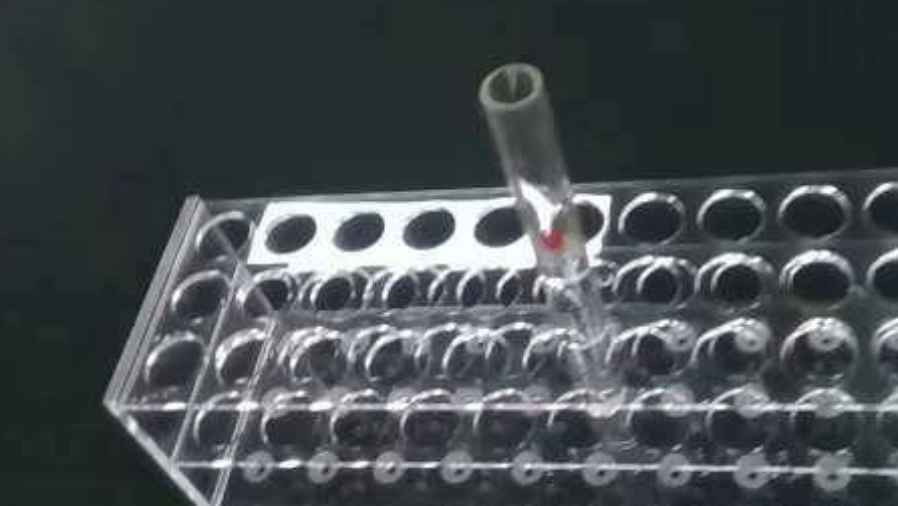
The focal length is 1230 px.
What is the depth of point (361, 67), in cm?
54.8
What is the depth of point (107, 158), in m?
0.545
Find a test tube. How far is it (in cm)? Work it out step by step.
Pixel: (514, 99)
Edges: (529, 236), (578, 220)
Size in the image = sqrt((578 - 529)**2 + (236 - 220)**2) = 52 px
True size ~ 1.4 cm
Depth = focal length * true size / size in the image = 1230 * 1.4 / 52 = 33.1 cm
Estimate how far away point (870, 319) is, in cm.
34.3
